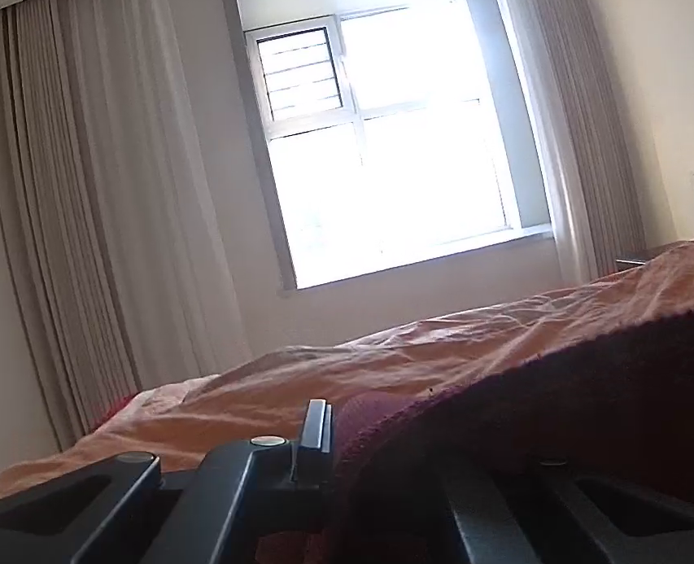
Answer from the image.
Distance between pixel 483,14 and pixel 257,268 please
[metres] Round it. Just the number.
2.0
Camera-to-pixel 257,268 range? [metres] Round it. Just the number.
3.1
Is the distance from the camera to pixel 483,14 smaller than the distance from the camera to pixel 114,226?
Nope.
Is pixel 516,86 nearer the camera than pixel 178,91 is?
Nope.
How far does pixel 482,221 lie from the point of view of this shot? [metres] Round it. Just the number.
3.4
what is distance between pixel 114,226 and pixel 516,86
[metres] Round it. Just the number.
2.4
